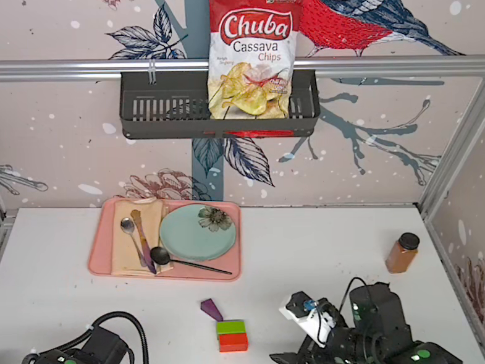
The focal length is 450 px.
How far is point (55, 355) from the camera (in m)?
0.616
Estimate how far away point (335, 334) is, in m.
0.709
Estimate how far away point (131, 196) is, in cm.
124.7
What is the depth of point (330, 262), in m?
1.108
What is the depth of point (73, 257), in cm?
113.3
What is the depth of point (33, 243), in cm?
116.1
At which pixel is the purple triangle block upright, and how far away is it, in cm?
(208, 306), 100.6 cm
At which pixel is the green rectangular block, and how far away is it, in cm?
(222, 327), 98.3 cm
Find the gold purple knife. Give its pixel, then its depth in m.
(135, 213), 1.216 m
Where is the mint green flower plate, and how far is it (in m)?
(198, 232), 1.165 m
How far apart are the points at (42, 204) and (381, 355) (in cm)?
96.7
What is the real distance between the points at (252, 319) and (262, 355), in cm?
9.0
